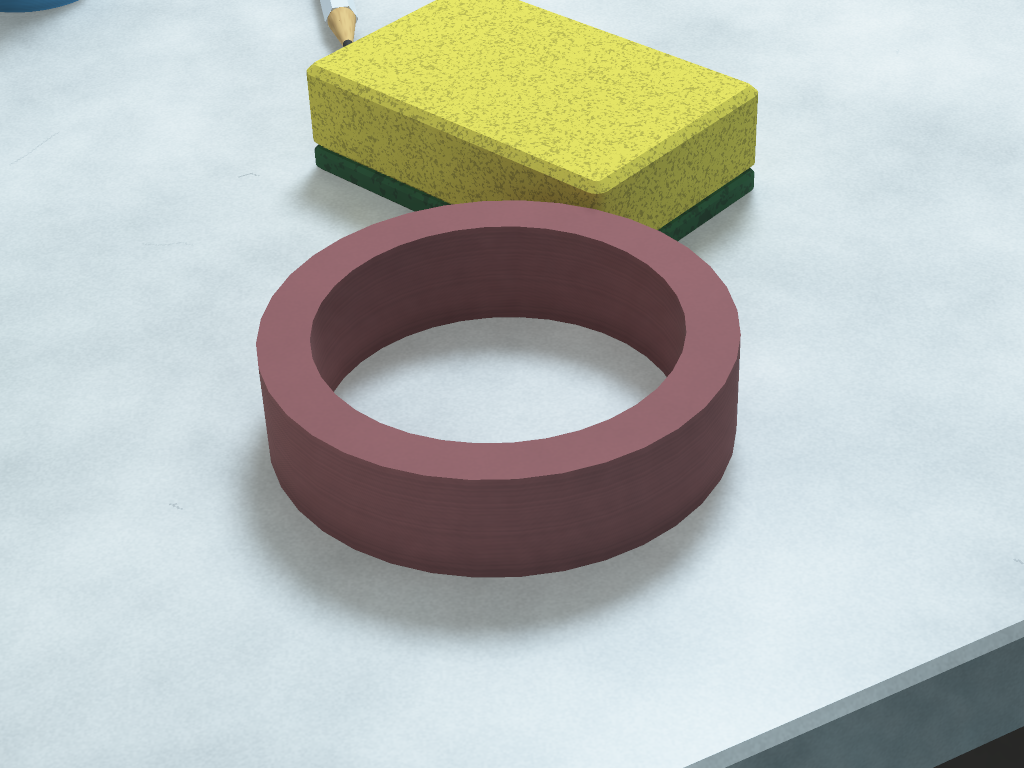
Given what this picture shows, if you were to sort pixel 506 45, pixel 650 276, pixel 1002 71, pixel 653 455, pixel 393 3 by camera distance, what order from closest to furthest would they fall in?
1. pixel 653 455
2. pixel 650 276
3. pixel 506 45
4. pixel 1002 71
5. pixel 393 3

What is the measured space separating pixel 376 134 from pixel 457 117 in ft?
0.085

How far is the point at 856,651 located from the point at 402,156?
179mm

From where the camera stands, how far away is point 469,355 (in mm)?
438

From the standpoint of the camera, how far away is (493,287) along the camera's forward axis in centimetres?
44.5

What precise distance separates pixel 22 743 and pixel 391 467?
81 millimetres

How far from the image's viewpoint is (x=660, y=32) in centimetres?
55.9

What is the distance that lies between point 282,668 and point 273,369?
0.209 ft

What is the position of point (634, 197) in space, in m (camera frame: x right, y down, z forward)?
(0.027, -0.042, 0.449)

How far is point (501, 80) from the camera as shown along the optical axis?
1.569 feet

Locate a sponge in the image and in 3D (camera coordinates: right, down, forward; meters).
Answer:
(532, 117), at (0.005, -0.062, 0.463)

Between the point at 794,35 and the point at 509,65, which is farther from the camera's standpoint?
the point at 794,35

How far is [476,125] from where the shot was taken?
46.1cm

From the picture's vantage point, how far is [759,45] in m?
0.551

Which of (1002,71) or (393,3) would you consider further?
(393,3)

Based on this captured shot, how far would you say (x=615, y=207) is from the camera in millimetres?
445

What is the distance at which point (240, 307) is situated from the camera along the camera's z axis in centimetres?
45.6

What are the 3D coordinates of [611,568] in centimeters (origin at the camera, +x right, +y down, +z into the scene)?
(1.9, 3.5, 38.1)
